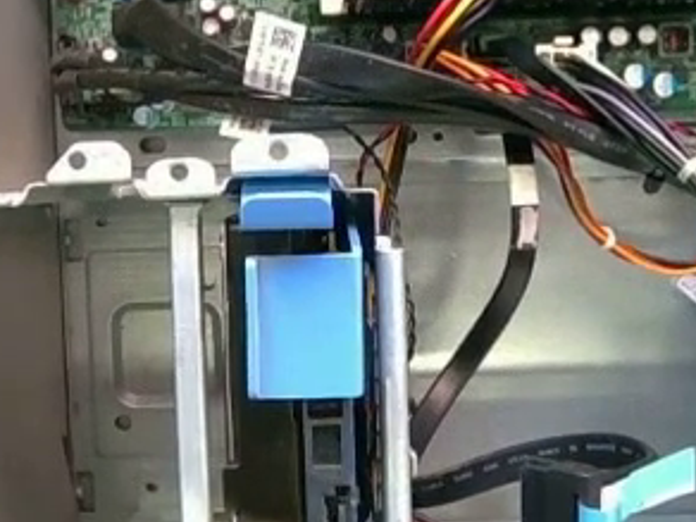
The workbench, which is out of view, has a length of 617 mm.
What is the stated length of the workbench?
617 mm
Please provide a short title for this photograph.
Interior of a computer chassis
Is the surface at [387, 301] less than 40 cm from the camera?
Yes.
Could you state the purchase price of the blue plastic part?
The price of the blue part cannot be determined from the photograph.
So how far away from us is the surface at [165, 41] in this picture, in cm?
24.8 cm.
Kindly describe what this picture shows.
The picture shows the inside of a metal computer case, with a green circuit board, bundled black and coloured cables, and a blue plastic part between metal brackets.
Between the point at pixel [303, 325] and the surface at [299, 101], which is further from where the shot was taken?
The surface at [299, 101].
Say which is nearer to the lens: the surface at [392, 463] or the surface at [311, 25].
The surface at [392, 463].
